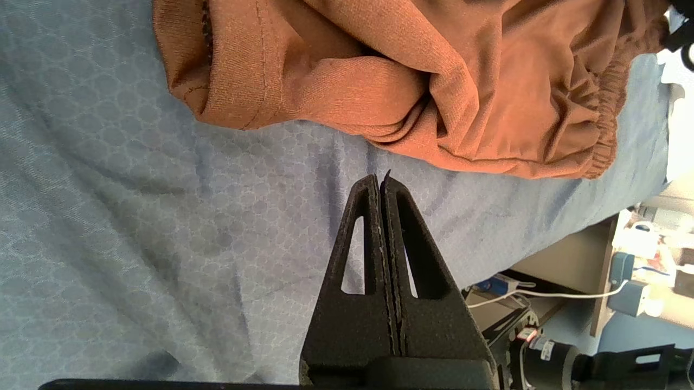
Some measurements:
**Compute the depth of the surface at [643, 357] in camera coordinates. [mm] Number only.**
487

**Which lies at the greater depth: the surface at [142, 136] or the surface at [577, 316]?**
surface at [577, 316]

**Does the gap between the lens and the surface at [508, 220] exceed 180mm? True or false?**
true

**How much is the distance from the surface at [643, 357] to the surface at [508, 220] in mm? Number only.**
321

